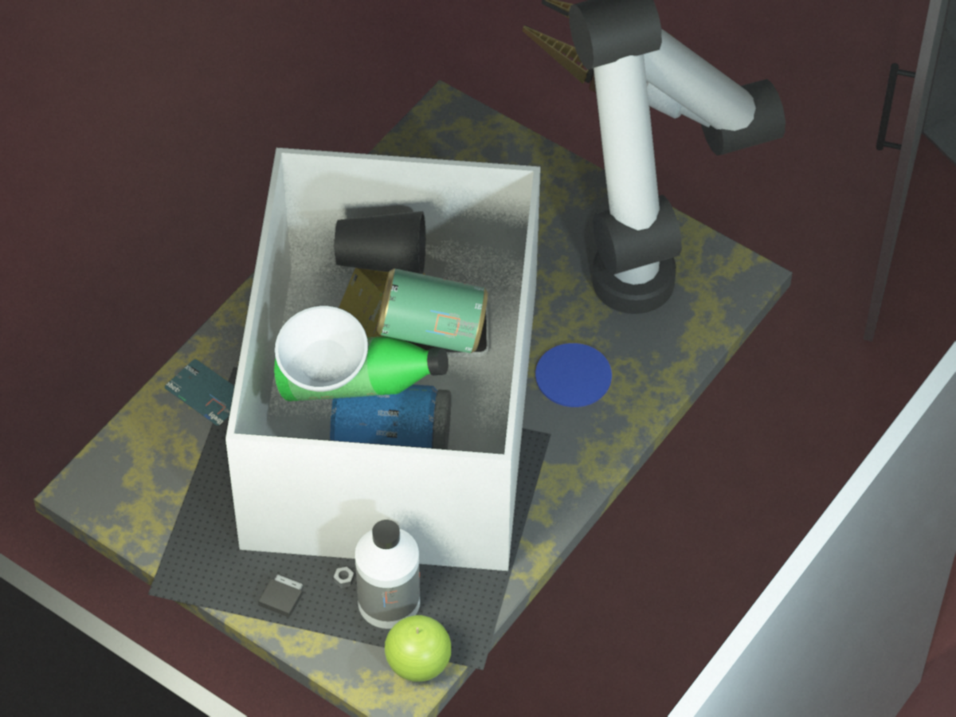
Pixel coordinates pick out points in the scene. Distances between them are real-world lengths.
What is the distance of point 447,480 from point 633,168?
0.458 meters

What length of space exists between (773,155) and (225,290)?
0.891m

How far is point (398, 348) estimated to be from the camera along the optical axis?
119.72 inches

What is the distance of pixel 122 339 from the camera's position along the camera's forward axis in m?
4.155

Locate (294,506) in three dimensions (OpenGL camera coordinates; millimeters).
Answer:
(-199, -160, -3011)

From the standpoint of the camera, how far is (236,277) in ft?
13.860

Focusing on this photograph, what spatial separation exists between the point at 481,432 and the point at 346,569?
0.240 metres

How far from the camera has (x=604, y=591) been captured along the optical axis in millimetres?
3903

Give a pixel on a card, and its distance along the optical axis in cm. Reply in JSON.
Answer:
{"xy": [203, 391], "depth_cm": 321.9}

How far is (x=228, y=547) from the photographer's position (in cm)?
309.5

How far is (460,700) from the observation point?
3800mm

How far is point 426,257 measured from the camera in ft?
10.752

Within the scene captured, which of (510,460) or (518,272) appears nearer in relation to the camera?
(510,460)

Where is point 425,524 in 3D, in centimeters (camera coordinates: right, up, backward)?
(-5.8, -18.1, -301.7)

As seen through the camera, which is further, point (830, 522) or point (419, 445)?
point (419, 445)

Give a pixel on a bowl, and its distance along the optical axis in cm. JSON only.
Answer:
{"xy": [321, 348], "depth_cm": 305.5}

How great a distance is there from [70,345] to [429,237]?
3.498 ft

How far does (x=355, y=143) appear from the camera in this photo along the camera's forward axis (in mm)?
4381

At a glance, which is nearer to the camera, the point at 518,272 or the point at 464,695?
the point at 518,272
